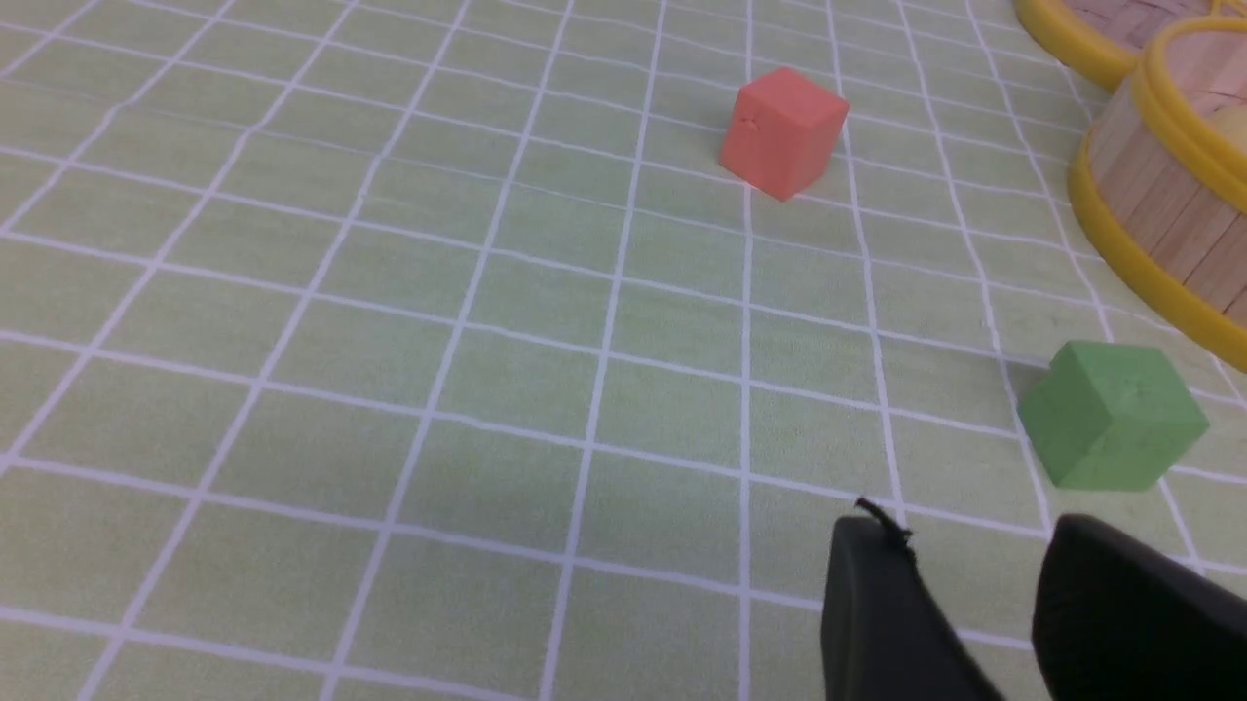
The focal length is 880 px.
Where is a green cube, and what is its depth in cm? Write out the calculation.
Location: (1114, 420)
Edges: (1062, 348), (1153, 484)
Span in the image = sqrt((1153 - 1062)^2 + (484 - 348)^2) = 164 px
Physical span ≈ 5.3 cm
Depth = focal length * physical span / span in the image = 880 * 5.3 / 164 = 28.4 cm
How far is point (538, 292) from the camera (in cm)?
30.4
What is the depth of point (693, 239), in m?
0.341
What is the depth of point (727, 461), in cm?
26.6
